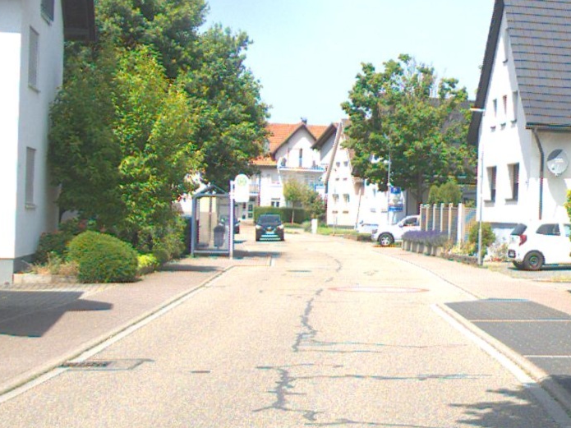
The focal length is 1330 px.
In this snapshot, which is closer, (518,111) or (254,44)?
(518,111)

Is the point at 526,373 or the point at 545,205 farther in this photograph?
the point at 545,205

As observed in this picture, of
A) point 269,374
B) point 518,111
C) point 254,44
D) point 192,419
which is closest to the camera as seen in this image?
point 192,419

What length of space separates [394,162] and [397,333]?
6035 centimetres

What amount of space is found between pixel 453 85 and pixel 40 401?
67.0 meters

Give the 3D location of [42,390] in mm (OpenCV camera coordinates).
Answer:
(-2241, 1571, 12838)

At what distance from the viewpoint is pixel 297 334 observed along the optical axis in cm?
1874

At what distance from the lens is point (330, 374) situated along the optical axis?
1384cm

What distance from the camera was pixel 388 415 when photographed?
10843mm

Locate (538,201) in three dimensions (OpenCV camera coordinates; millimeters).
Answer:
(8325, -390, 43186)

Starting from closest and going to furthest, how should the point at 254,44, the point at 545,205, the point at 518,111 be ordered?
the point at 545,205, the point at 518,111, the point at 254,44

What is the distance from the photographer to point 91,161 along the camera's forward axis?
3516 cm

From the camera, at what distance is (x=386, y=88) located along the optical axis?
77950 millimetres

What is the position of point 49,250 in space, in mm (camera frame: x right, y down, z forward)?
(-5759, 883, 34006)

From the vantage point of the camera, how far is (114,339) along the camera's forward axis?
18310 mm

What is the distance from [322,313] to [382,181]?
56.6 metres

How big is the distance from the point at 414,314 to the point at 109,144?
14267mm

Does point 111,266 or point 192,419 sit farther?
point 111,266

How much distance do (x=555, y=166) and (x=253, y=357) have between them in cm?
2856

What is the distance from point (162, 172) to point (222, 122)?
14.0 meters

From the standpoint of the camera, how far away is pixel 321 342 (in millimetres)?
17361

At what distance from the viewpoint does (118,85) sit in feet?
123

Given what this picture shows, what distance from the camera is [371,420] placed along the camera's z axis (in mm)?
10604
